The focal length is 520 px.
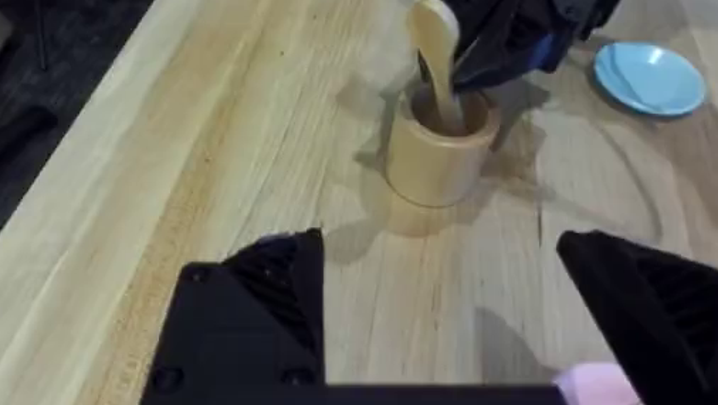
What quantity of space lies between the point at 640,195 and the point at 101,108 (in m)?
0.368

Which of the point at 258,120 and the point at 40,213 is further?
the point at 258,120

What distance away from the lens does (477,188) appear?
1.112ft

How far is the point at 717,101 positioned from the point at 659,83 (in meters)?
0.044

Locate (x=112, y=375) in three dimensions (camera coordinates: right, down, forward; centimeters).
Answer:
(-12.3, 8.6, 25.0)

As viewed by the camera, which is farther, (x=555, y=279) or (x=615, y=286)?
(x=555, y=279)

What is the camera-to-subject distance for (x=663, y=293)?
0.142 m

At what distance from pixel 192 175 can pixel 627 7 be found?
0.402m

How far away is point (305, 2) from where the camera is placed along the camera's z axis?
443 mm

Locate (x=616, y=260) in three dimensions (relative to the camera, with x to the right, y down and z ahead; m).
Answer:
(0.077, 0.017, 0.160)

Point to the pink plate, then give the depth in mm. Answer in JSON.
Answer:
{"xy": [606, 398], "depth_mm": 260}

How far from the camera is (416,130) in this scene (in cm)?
28.7

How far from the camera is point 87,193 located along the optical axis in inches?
12.25

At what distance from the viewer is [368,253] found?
0.996 feet

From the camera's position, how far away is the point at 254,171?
1.091 feet

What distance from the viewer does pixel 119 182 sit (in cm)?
31.8

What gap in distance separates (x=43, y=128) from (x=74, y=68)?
0.253 m

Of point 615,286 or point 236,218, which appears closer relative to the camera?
point 615,286
